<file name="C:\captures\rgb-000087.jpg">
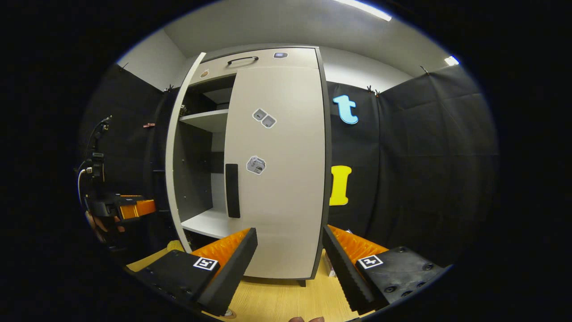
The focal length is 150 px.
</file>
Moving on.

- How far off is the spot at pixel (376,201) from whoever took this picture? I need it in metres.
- 1.039 m
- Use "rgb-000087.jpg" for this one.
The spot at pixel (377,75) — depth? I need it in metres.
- 1.117 m
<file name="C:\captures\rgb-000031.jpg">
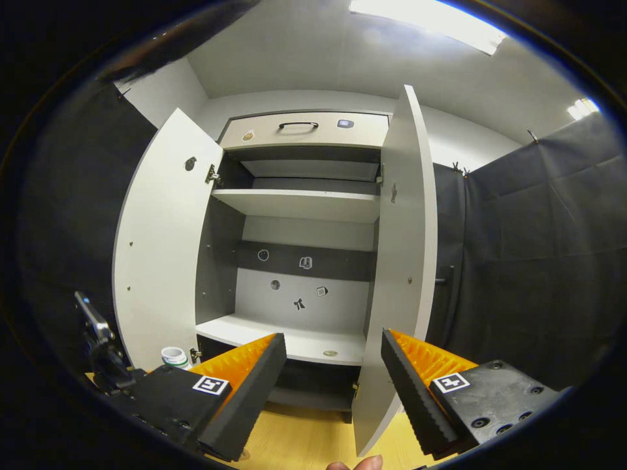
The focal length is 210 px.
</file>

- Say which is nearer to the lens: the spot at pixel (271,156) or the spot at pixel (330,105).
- the spot at pixel (271,156)
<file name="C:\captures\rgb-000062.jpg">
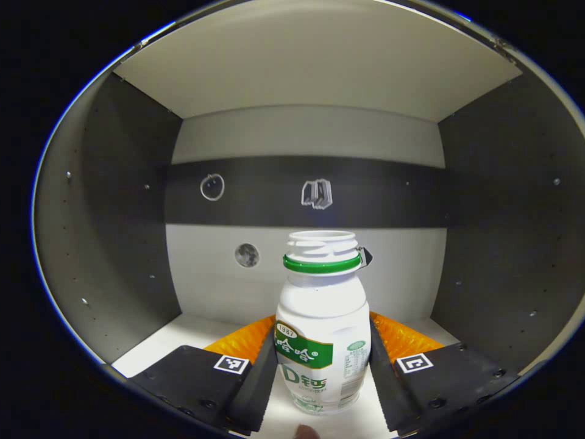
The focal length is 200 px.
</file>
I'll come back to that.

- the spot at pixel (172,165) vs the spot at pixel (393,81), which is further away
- the spot at pixel (172,165)
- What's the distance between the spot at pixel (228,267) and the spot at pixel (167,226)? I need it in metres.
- 0.148 m
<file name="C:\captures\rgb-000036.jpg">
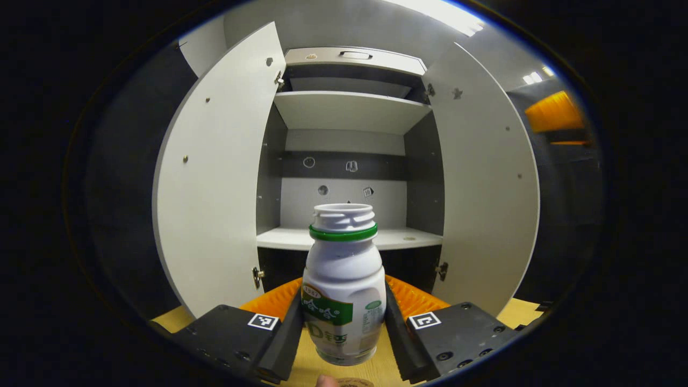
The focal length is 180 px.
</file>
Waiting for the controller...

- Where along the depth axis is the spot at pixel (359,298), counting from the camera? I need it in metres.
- 0.080 m
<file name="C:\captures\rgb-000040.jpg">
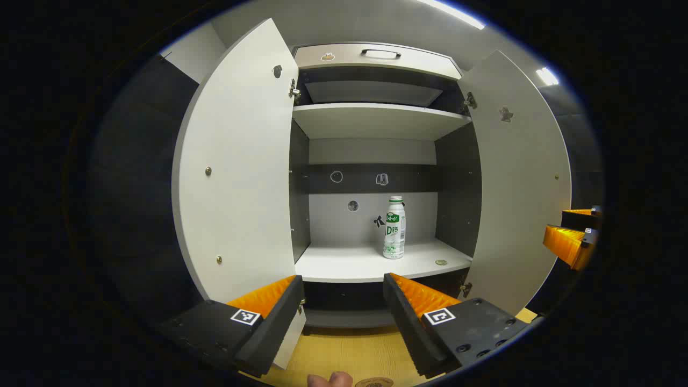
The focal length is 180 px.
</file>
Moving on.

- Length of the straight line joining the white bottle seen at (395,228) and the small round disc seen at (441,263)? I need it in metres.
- 0.183 m
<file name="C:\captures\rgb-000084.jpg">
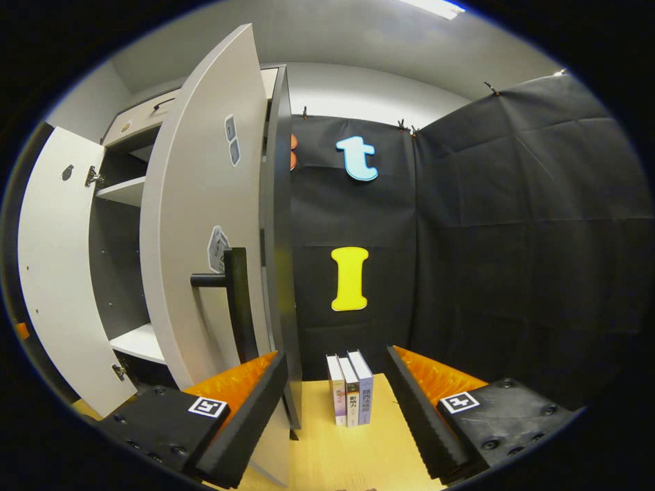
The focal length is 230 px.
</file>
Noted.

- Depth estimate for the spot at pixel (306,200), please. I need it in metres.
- 1.016 m
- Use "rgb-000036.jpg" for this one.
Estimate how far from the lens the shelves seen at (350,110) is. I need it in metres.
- 0.516 m
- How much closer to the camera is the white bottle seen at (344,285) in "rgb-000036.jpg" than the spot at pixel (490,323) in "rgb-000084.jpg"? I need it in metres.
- 0.565 m
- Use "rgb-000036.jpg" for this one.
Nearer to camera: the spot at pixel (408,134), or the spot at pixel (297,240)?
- the spot at pixel (297,240)
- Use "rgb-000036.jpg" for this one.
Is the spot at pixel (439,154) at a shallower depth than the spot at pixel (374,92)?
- yes
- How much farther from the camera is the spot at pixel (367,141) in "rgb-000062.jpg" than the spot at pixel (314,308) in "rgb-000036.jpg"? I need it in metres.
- 0.191 m
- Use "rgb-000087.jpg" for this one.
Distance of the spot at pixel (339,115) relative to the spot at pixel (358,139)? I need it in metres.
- 0.261 m
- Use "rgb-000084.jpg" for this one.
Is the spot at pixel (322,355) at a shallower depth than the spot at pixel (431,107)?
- yes
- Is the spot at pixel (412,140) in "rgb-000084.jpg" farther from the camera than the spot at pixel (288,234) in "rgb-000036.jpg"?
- yes
